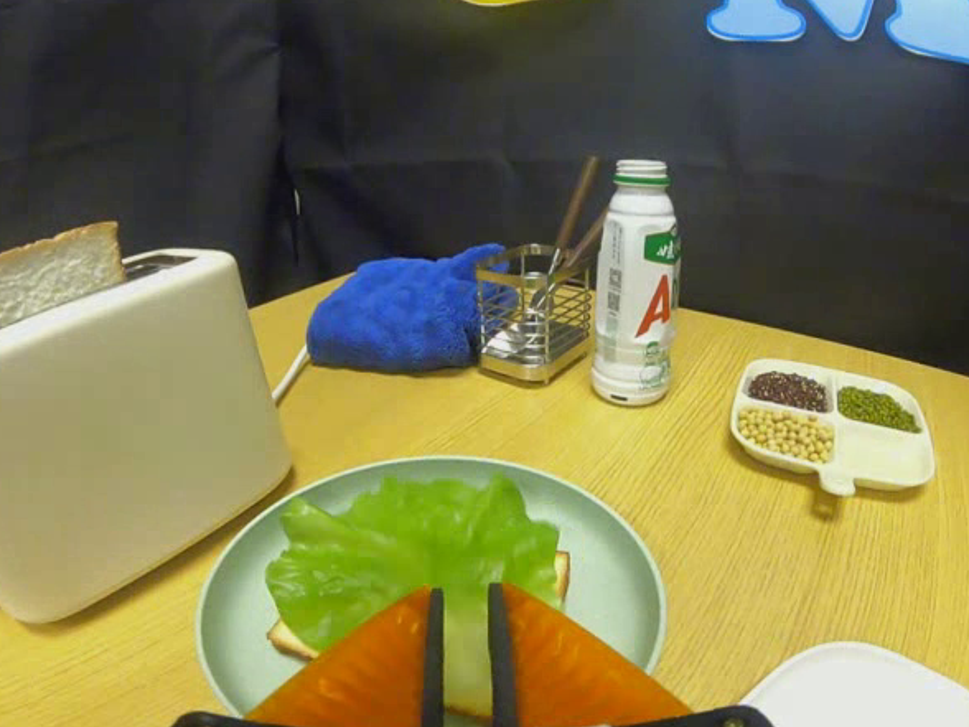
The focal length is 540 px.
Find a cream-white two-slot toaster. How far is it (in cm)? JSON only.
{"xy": [79, 427], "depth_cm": 20.2}
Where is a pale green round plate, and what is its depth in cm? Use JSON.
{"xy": [615, 584], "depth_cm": 22.0}
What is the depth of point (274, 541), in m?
0.245
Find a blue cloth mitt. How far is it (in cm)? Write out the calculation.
Position in the image: (394, 323)
Opposite edges: (309, 322), (477, 305)
Size in pixels = sqrt((477 - 309)**2 + (322 - 305)**2) = 169 px
True size ~ 15.4 cm
Distance from the camera = focal length * true size / size in pixels = 540 * 15.4 / 169 = 49.2 cm
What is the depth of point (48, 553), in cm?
19.1
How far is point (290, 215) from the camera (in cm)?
102.3
